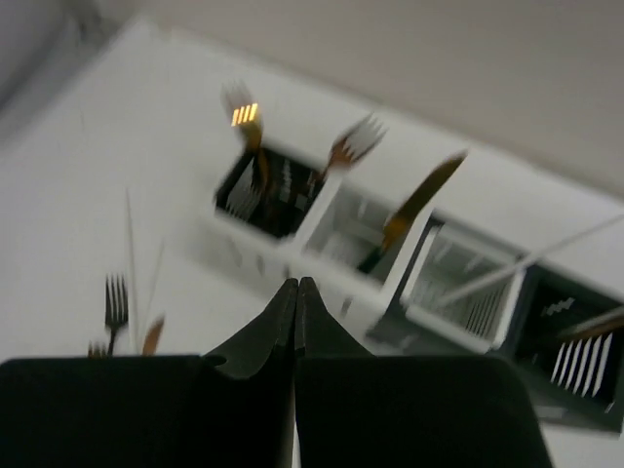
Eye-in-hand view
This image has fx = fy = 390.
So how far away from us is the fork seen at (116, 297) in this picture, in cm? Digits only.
44.0
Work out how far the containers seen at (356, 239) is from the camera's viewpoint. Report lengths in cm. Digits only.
43.1
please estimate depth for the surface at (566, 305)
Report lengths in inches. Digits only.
12.9
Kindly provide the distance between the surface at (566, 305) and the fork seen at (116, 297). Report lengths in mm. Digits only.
458
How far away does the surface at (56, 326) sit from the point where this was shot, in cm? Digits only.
42.8
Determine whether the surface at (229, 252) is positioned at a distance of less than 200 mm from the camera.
No
